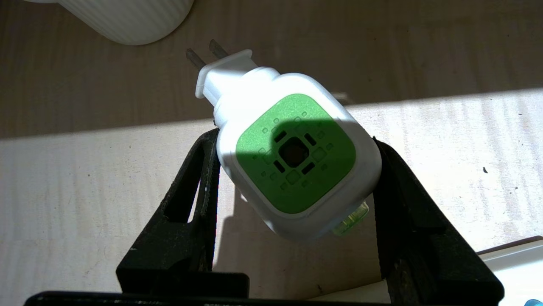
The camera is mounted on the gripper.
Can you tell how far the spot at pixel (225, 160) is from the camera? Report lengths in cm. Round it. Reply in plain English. 10 cm, roughly.
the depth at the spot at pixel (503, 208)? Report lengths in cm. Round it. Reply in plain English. The depth is 16 cm.
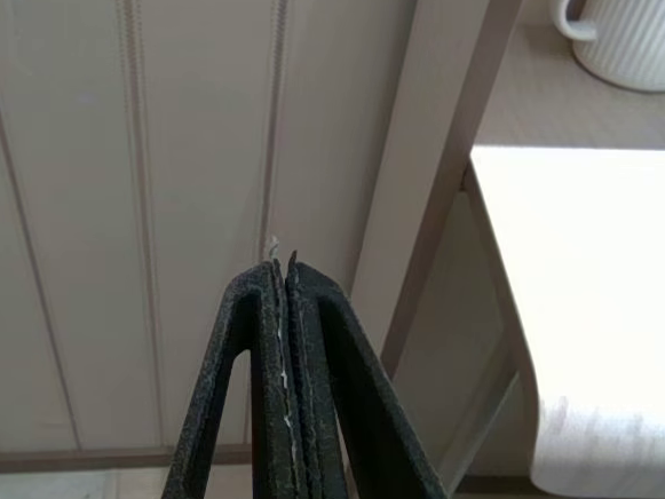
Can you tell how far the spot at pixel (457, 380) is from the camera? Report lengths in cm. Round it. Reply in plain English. 93 cm, roughly.
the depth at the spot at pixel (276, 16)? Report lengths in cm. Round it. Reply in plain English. The depth is 59 cm.
